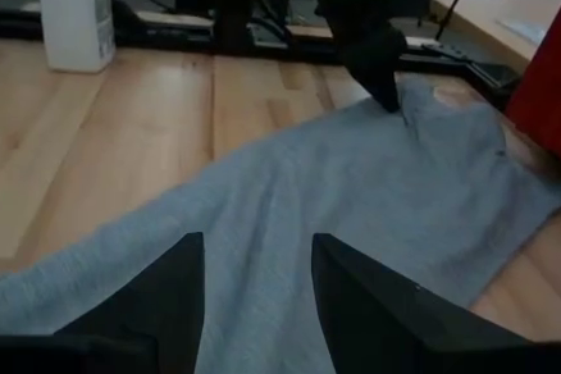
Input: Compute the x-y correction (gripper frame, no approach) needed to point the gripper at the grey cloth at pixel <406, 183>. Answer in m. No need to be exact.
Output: right: 0.16 and down: 0.08
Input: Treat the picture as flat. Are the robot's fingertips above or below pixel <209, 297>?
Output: above
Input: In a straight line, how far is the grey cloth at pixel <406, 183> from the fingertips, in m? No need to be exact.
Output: 0.32
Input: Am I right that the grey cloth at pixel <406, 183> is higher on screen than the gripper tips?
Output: yes
